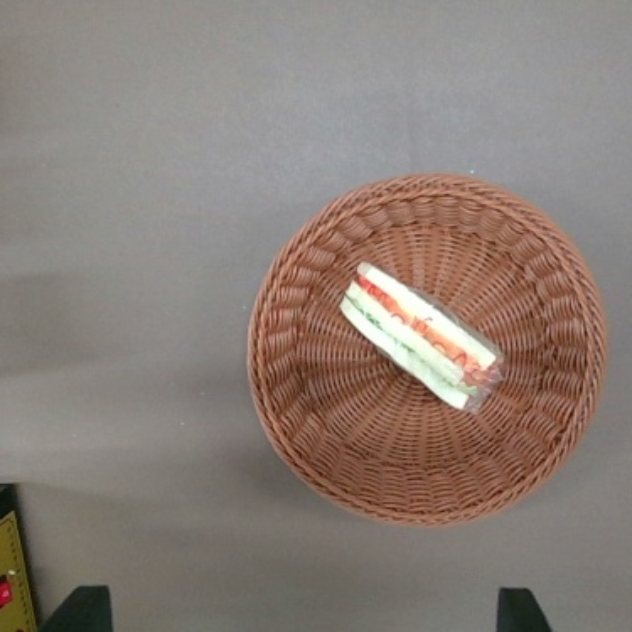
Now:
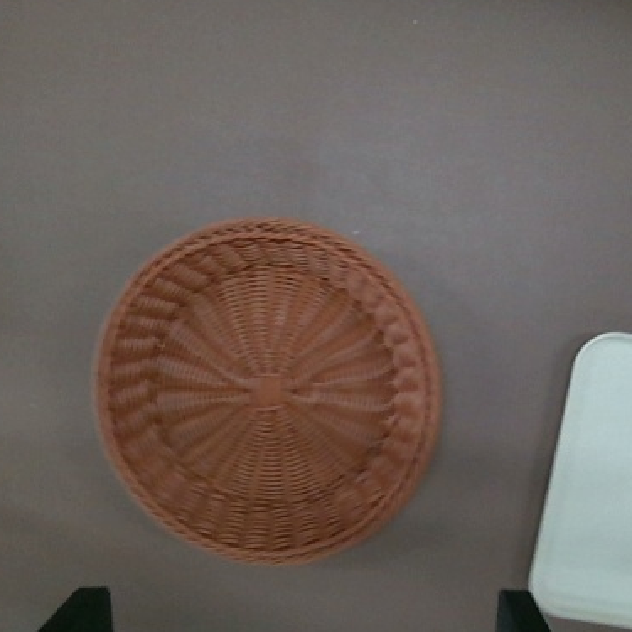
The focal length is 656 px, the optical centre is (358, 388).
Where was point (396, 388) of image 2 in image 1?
[548, 320]
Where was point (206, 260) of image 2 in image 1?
[334, 237]
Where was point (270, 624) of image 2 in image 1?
[462, 578]
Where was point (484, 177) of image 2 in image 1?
[595, 81]
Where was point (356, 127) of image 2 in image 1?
[451, 59]
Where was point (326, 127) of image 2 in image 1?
[420, 67]
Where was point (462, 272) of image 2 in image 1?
[590, 186]
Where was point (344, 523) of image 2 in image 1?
[527, 465]
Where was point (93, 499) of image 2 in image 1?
[262, 500]
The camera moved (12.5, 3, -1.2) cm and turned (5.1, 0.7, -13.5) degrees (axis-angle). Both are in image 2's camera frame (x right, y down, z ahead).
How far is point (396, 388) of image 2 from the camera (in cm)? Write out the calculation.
In image 1: (548, 320)
Lens distortion: small
With the camera's turn undone = (548, 320) rotated by (-5.1, -0.7, 13.5) degrees = (543, 423)
Shift in x = 543 − 396 = 147 px
Pixels from centre = 543 − 358 = 185 px
Depth = (focal length × move right − pixels from centre × move ahead) / shift = (656 × 12.5 − 185 × (-1.2)) / 147 = (8200 − (-222)) / 147 = 8422 / 147 = 57.3 cm
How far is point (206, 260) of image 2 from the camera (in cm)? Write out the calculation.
In image 1: (334, 237)
Lens distortion: small
With the camera's turn undone = (334, 237) rotated by (-5.1, -0.7, 13.5) degrees = (355, 295)
Shift in x = 355 − 206 = 149 px
Pixels from centre = 355 − 358 = -3 px
Depth = (focal length × move right − pixels from centre × move ahead) / shift = (656 × 12.5 − (-3) × (-1.2)) / 149 = (8200 − 3.6) / 149 = 8196.4 / 149 = 55.0 cm
